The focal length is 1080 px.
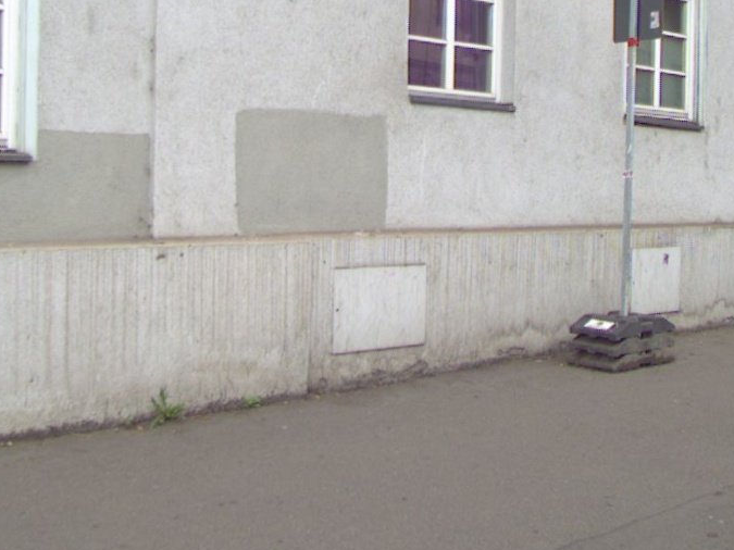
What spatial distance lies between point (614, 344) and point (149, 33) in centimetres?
389

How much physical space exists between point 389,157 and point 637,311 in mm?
2302

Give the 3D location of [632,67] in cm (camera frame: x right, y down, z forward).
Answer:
(212, -160, 863)

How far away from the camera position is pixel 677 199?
948cm

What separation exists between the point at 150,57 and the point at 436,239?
7.85ft

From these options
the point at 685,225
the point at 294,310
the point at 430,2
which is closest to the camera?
the point at 294,310

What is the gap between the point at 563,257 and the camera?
830 centimetres

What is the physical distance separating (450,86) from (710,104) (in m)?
3.27

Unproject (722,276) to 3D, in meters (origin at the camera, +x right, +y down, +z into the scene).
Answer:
(3.18, 0.00, 9.86)

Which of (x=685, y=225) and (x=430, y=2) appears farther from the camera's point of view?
(x=685, y=225)

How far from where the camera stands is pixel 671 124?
30.8 feet

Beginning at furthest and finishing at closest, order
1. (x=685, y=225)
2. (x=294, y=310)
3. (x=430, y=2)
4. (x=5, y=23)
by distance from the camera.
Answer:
(x=685, y=225)
(x=430, y=2)
(x=294, y=310)
(x=5, y=23)

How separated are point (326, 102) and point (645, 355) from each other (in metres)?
2.99

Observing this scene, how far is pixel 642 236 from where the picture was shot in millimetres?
8959

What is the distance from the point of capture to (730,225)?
9911 mm

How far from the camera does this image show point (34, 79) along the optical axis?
5508mm

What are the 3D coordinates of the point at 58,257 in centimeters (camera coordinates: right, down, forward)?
(-159, -9, 548)

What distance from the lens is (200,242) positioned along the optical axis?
19.8 feet

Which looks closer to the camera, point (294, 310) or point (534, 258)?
point (294, 310)

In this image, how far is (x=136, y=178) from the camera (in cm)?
591

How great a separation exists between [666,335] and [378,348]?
10.5ft

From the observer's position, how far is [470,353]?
7620 millimetres

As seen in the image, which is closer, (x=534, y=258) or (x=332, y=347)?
(x=332, y=347)
